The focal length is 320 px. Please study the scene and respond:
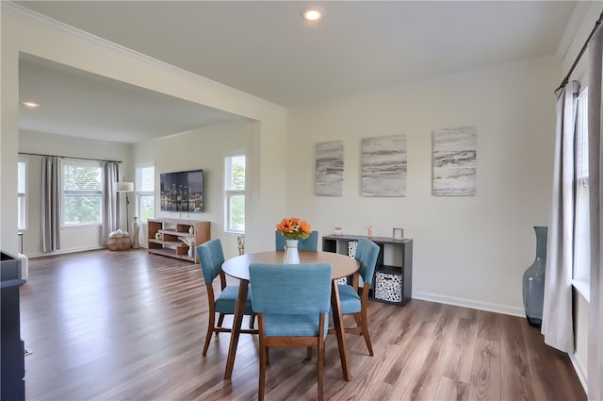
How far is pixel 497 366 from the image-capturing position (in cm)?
236

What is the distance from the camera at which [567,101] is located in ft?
8.02

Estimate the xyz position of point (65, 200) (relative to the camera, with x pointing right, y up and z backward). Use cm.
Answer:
(-517, 0, -705)

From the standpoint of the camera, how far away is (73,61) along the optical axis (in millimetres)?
2637

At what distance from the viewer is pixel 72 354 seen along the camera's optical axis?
99.3 inches

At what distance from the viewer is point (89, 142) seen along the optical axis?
24.2 ft

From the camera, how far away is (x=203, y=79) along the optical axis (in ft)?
12.0

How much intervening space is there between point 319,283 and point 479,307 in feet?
8.33

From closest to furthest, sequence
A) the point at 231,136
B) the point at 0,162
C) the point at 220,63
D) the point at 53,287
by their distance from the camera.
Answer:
the point at 0,162
the point at 220,63
the point at 53,287
the point at 231,136

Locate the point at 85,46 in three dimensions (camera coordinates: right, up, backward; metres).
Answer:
(-1.81, 1.29, -2.70)

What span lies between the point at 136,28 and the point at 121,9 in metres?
0.25

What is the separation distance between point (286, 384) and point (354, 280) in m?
0.99

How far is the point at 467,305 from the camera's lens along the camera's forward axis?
3580 mm

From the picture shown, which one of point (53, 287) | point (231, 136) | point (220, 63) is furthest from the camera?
point (231, 136)

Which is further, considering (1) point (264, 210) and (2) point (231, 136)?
(2) point (231, 136)

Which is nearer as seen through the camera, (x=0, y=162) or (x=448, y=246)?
(x=0, y=162)

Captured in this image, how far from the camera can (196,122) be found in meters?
5.78

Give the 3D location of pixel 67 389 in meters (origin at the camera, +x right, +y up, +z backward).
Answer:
(-1.51, -1.22, -2.08)

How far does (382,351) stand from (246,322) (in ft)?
4.50

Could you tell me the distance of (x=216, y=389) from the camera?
2084 mm

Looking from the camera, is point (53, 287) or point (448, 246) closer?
point (448, 246)

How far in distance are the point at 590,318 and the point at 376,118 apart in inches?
119

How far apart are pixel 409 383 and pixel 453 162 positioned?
2.41 meters
